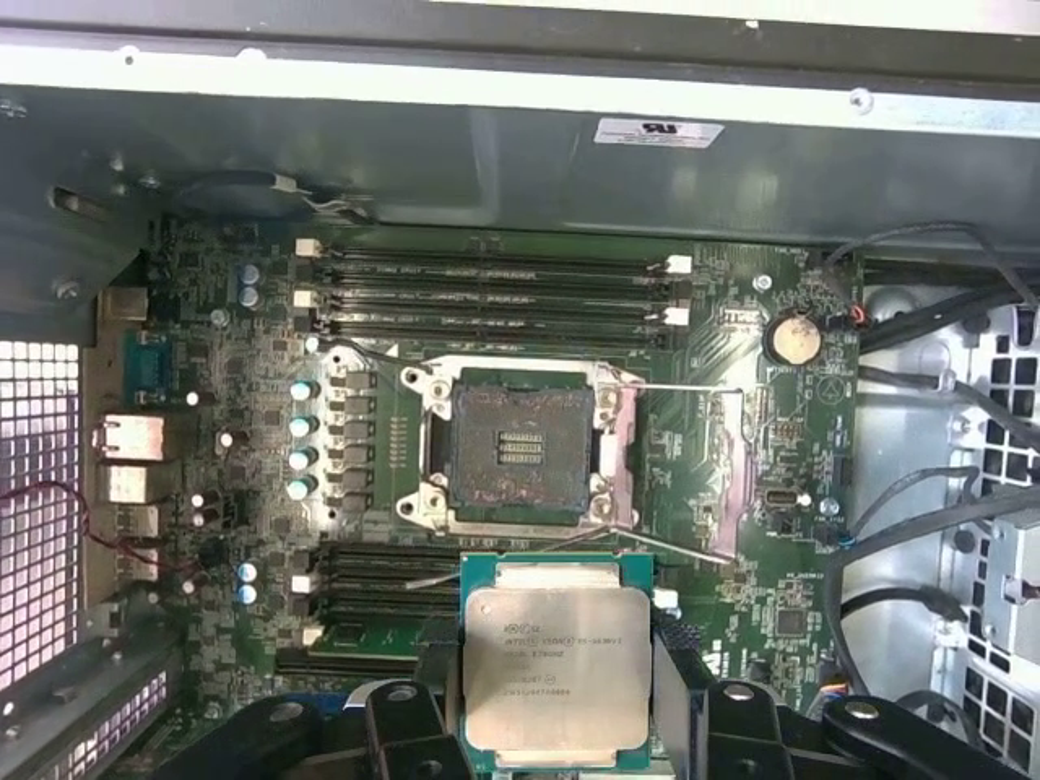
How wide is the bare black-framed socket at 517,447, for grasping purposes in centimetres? 5.8
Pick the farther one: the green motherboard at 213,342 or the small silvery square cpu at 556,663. green motherboard
